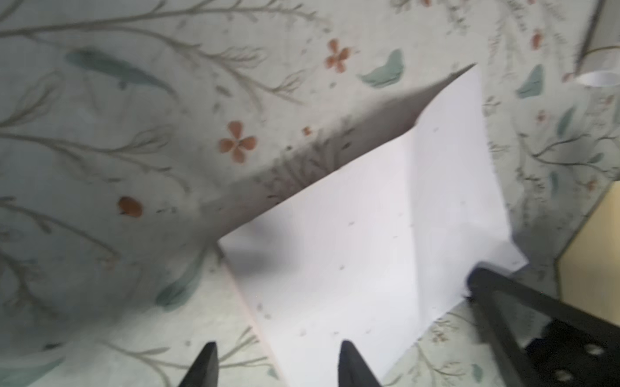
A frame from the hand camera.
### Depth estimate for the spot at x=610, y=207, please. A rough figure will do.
33 centimeters

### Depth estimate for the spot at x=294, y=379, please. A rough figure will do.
15 centimeters

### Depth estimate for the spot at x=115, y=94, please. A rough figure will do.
8 centimeters

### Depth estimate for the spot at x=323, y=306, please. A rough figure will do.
15 centimeters

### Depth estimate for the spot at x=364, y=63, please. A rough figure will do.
13 centimeters

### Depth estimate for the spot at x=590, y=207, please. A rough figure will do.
31 centimeters

